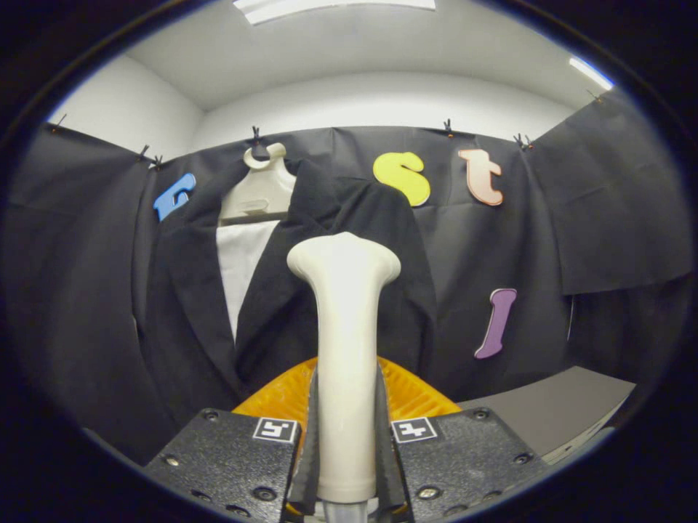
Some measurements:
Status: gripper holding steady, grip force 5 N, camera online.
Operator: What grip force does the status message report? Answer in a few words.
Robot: 5 N
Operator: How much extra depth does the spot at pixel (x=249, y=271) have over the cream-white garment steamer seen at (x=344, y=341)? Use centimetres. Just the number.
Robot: 13.1
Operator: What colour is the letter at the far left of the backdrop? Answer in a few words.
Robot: Blue
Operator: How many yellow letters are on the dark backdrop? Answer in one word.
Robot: One
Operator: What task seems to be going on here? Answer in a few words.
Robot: Steaming a hanging jacket
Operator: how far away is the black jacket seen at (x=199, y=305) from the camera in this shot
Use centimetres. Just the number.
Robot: 22.9
